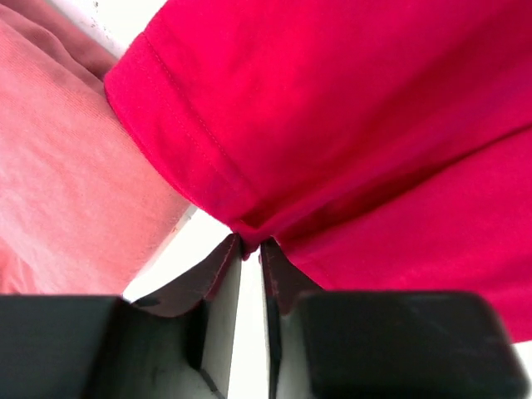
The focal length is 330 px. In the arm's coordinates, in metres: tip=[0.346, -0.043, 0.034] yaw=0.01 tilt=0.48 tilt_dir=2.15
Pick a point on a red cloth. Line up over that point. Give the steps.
Red cloth: at (357, 132)
Going straight down, the gripper lands at: (250, 241)
Error right in the image: about 0.041 m
Error up in the image: about 0.051 m
Image right, in the arm's axes = (cos(yaw), sin(yaw)) = (cos(0.01), sin(0.01)) = (1.000, 0.010)
Image up, in the arm's axes = (-sin(yaw), cos(yaw)) = (-0.010, 1.000)
Move = error right * image right + error up * image up = 0.041 * (1.000, 0.010) + 0.051 * (-0.010, 1.000) = (0.040, 0.051) m
Goal = tip + move = (0.346, -0.043) + (0.040, 0.051) = (0.386, 0.008) m
Distance to move = sqrt(0.040^2 + 0.051^2) = 0.065 m
Lined up to begin with (within 0.02 m)? 0.065 >= 0.02, so no
